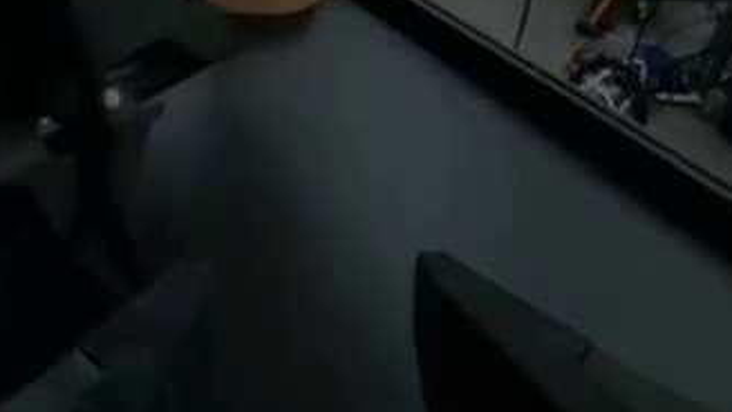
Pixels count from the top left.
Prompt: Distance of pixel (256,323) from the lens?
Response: I'd estimate 28.6 cm.

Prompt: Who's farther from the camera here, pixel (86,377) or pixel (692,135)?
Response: Pixel (692,135) is deeper.

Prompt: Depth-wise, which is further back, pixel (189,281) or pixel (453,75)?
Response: Pixel (453,75) lies farther out.

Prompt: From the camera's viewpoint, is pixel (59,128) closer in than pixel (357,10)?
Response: Yes.

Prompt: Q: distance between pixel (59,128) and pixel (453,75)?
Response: They're about 31.5 cm apart.

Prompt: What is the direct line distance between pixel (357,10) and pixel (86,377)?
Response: I'd say 51.2 cm.

